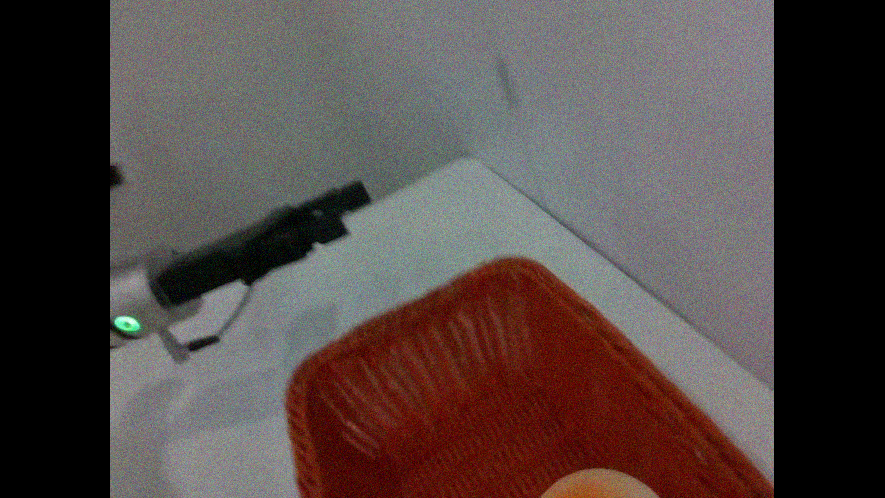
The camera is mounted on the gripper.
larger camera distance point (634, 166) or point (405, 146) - point (405, 146)
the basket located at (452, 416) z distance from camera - 0.503 m
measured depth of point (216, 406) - 0.603 m
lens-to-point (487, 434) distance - 0.485 m
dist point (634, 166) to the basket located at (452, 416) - 0.238 m
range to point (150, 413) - 0.625 m
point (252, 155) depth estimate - 0.877 m
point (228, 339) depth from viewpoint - 0.672 m
